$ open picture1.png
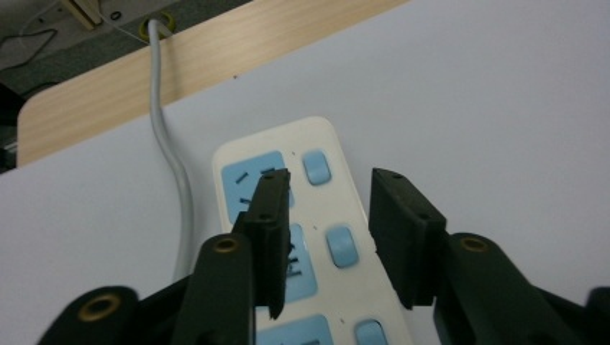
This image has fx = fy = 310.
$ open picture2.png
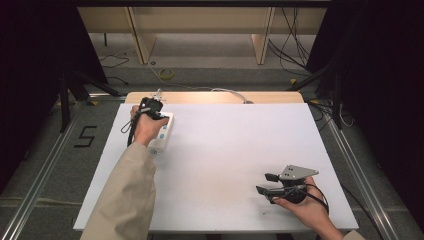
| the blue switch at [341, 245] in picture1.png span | 1.9 centimetres |
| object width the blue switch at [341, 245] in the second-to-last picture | 1.1 centimetres |
